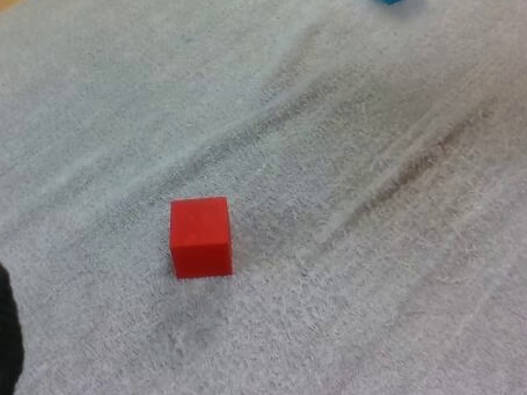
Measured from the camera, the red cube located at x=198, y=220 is 48 cm away.
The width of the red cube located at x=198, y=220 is 4 cm.
